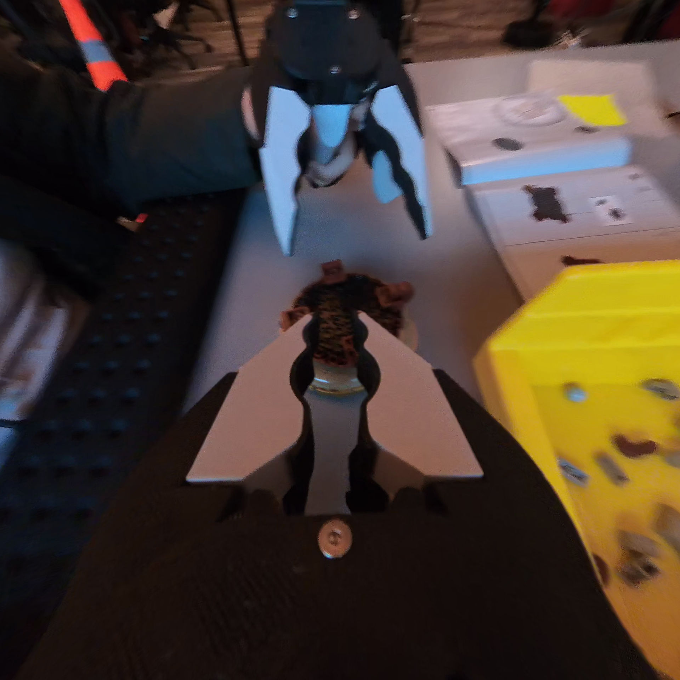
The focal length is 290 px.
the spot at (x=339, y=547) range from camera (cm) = 5.3
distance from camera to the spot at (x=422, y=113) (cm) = 39.8
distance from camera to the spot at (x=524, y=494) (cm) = 6.0
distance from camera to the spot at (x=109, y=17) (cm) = 185.4
